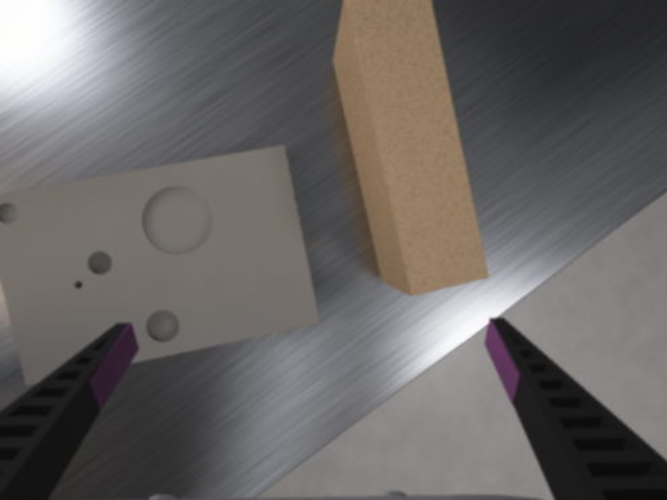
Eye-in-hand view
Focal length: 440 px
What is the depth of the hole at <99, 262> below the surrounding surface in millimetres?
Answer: 7
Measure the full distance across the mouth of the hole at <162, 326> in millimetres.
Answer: 23
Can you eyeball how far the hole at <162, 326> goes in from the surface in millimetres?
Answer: 7
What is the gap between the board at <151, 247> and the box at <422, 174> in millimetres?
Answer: 50
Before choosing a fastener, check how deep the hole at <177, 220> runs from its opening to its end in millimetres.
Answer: 3
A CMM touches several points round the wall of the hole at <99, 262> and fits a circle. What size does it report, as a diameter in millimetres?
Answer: 16
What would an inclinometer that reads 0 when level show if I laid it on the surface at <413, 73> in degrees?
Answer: 0
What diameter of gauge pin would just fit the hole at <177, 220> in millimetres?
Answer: 49
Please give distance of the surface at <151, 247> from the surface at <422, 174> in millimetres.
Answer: 198
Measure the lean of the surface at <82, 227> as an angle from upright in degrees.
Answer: 90
